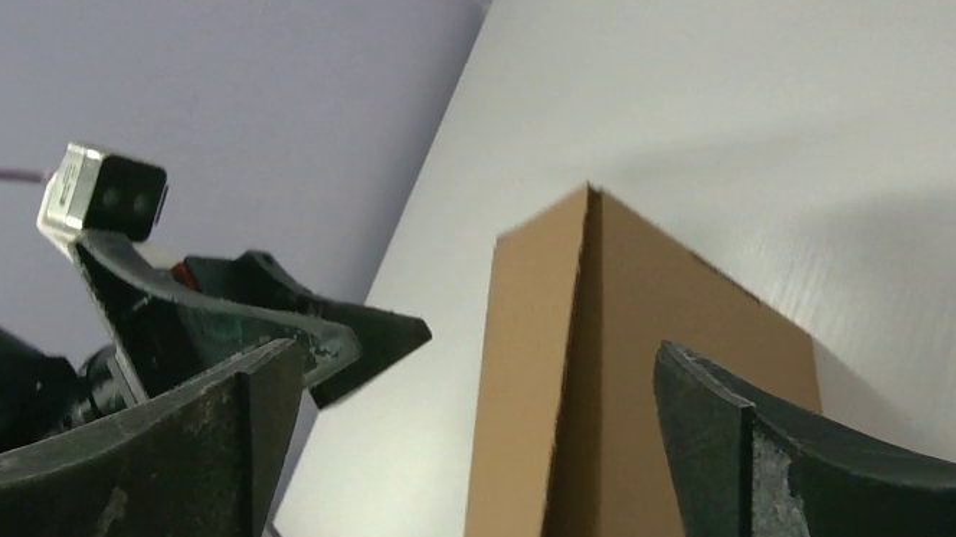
forward reach from the fingertips to the cardboard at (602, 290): 0.055 metres
the cardboard left-right relation to gripper: Right
